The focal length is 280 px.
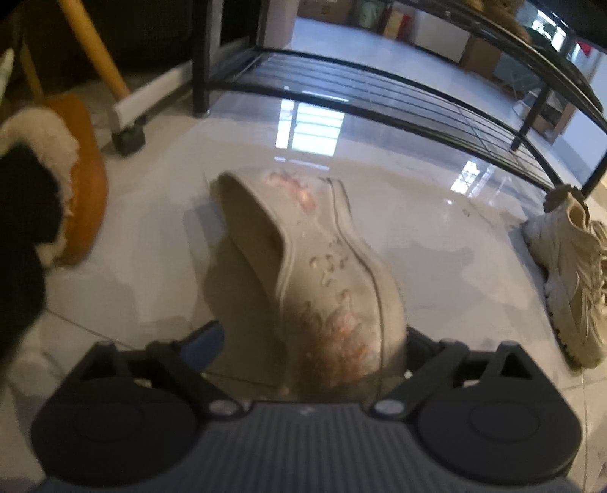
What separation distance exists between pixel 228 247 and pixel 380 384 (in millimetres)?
175

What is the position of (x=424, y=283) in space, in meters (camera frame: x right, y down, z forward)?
(0.112, 0.024, 0.252)

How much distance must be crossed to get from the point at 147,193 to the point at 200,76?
203 millimetres

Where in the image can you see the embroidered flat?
[315, 266]

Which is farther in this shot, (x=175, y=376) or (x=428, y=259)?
(x=428, y=259)

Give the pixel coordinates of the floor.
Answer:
(436, 228)

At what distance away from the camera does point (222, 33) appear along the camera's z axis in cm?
42.9

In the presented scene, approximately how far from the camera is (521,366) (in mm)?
69

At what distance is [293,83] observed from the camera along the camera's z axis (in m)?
0.50

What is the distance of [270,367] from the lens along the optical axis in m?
0.18

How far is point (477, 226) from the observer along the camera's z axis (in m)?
0.33

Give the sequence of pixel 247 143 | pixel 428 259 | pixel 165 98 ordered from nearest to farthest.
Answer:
pixel 428 259
pixel 247 143
pixel 165 98

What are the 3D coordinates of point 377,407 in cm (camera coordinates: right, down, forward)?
(1.7, 3.6, 6.0)

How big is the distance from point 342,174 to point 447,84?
1071 mm

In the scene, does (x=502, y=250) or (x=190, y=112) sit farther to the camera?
(x=190, y=112)

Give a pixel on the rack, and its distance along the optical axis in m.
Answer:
(379,82), 0.638 m

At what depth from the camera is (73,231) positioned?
0.538ft

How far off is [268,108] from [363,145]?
6.74 inches

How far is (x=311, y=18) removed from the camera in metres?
1.91

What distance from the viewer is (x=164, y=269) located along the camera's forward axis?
21.2 centimetres
